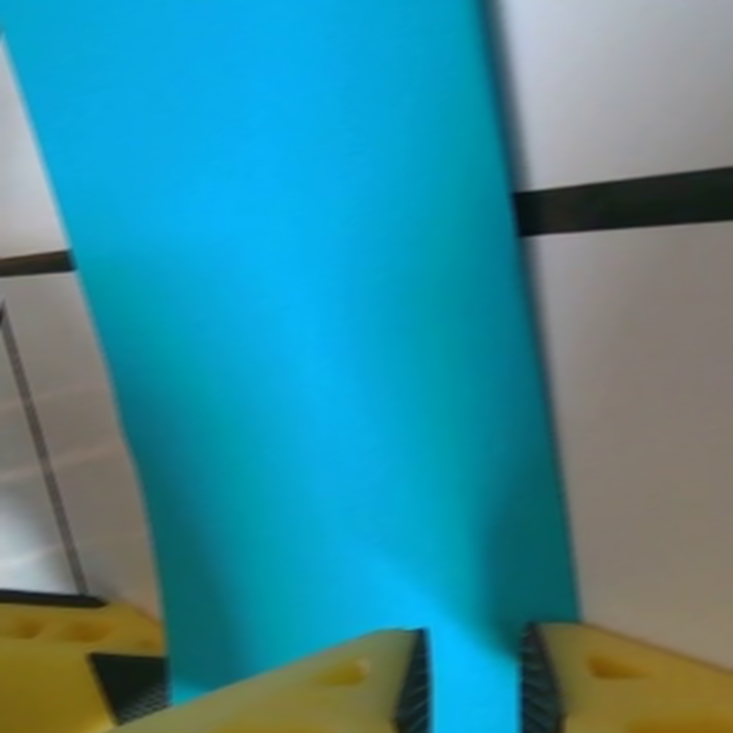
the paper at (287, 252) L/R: Left
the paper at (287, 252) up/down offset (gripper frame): Up: 36mm
